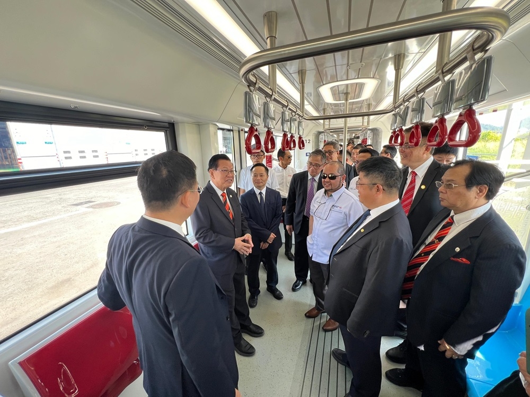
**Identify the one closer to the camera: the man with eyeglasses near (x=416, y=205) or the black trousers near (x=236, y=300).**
I'd say the man with eyeglasses.

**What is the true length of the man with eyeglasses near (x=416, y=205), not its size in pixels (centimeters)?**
It's 157.6cm long.

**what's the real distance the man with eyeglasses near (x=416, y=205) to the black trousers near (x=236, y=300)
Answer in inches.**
~55.9in

